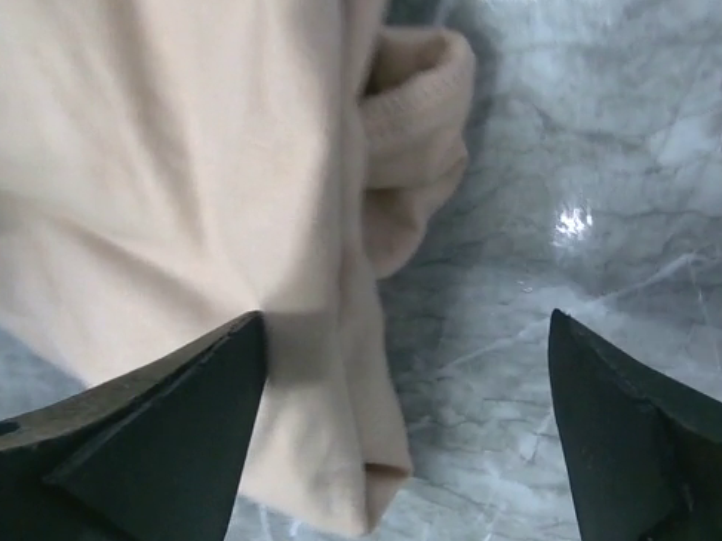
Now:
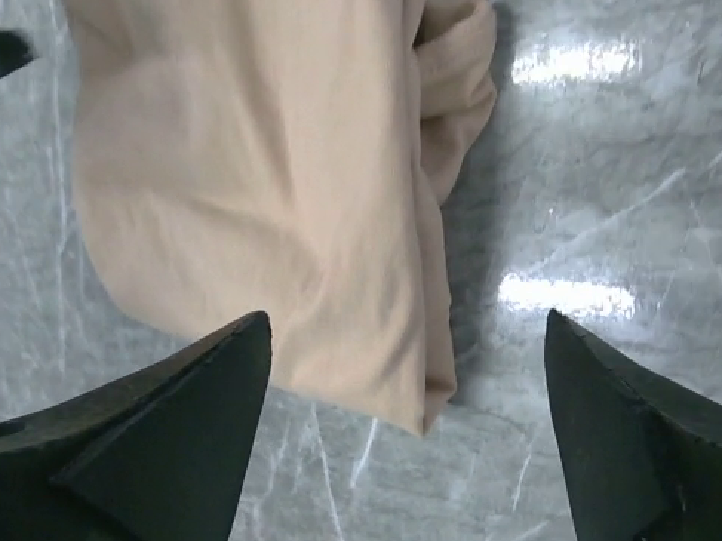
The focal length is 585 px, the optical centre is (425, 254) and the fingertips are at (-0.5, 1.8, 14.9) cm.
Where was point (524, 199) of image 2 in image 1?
[486, 264]
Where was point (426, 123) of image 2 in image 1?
[374, 194]
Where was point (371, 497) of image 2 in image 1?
out of view
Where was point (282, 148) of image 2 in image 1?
[190, 192]
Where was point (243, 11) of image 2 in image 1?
[125, 3]
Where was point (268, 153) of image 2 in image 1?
[172, 197]
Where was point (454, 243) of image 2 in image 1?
[399, 303]
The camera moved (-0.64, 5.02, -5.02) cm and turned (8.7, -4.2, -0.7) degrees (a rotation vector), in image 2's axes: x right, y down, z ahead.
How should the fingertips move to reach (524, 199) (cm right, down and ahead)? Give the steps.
Match in image 1: (486, 264)
Lens distortion: small
Corrected for the turn = (486, 264) rotated by (-8.7, 4.2, 0.7) degrees = (530, 355)
Shift in y = 355 - 199 = 156 px
Pixels from centre = 355 - 254 = 101 px
Depth = (focal length · move down - pixels from centre · move ahead) / shift = (585 · 5.02 - 101 · (-5.02)) / 156 = (2936.7 - (-507.02)) / 156 = 3443.72 / 156 = 22.1 cm
Right of the camera = (x - centre x) · depth / focal length = (524 - 425) · 22.1 / 585 = 3.7 cm
Down from the camera = (y - centre y) · depth / focal length = (199 - 254) · 22.1 / 585 = -2.1 cm
From the fingertips = (right, down, depth) - fingertips = (3.7, -2.1, 22.1) - (-0.5, 1.8, 14.9) = (4.2, -3.9, 7.2) cm
Would closing now pinch that exact spot? no
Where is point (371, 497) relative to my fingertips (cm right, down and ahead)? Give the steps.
Match in image 1: out of view, so can't triangulate
Estimated depth ≈ 29.9 cm
Right of the camera = (x - centre x) · depth / focal length = (371 - 425) · 29.9 / 585 = -2.8 cm
Down from the camera = (y - centre y) · depth / focal length = (497 - 254) · 29.9 / 585 = 12.4 cm
From the fingertips = (right, down, depth) - fingertips = (-2.8, 12.4, 29.9) - (-0.5, 1.8, 14.9) = (-2.3, 10.6, 15.0) cm
Would closing now pinch that exact spot? no
